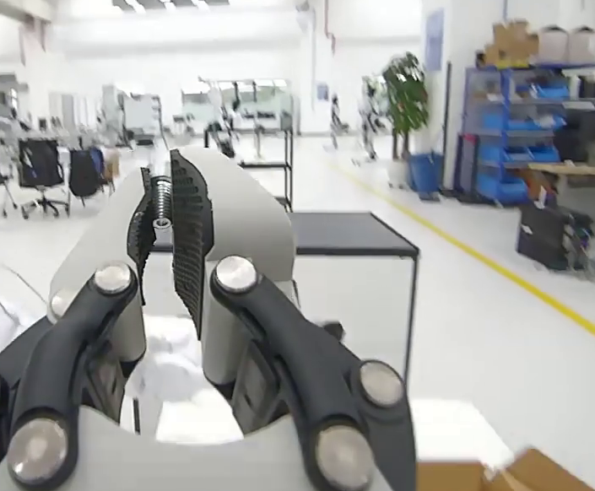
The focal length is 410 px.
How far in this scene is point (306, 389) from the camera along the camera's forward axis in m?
0.073

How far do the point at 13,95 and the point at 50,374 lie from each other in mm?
6984

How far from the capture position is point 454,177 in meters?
5.497

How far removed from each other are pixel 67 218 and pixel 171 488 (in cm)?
469.0

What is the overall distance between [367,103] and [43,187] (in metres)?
5.035

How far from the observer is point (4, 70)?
17.157ft

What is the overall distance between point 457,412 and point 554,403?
1.470 metres

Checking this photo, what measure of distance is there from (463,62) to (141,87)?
4.613m

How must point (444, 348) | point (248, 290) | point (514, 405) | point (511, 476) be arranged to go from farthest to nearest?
point (444, 348) → point (514, 405) → point (511, 476) → point (248, 290)

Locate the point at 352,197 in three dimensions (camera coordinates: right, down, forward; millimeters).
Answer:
(622, -582, 5324)

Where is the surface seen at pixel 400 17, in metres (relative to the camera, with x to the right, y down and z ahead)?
(1.736, -3.797, 6.805)

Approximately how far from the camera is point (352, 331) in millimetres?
1134

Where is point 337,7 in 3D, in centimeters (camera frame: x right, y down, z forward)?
(68.8, -397.8, 660.7)

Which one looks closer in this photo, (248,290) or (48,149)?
(248,290)

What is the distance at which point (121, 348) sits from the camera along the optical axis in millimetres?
85

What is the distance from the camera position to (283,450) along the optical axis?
66mm

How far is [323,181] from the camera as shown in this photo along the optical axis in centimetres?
606.2

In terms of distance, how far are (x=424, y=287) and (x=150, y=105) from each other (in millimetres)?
4604

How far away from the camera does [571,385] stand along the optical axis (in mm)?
2202

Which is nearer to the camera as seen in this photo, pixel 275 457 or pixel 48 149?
pixel 275 457

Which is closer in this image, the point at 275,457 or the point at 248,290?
the point at 275,457

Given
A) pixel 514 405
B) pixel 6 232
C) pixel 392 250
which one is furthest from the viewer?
pixel 6 232

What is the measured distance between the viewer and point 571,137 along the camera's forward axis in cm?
456.8
